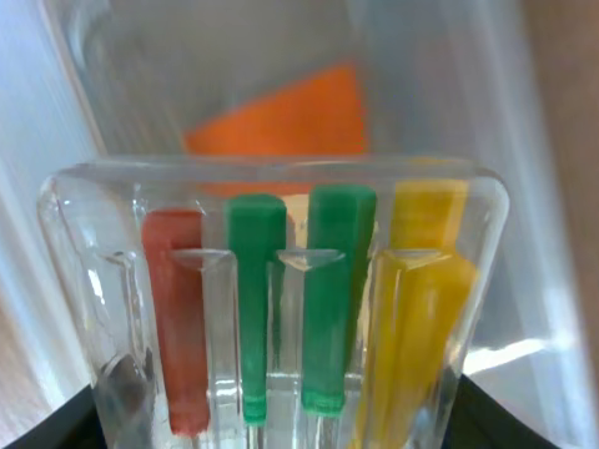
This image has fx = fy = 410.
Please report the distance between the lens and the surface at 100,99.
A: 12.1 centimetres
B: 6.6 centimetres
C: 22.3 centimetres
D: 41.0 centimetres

C

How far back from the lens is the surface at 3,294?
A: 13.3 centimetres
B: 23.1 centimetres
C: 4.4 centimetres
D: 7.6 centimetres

B

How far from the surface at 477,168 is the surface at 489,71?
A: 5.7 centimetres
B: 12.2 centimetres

A

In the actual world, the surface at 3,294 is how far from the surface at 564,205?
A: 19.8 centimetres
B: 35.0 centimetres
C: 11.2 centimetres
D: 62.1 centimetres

B

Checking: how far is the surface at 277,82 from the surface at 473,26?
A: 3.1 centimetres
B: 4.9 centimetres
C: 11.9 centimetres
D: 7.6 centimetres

C

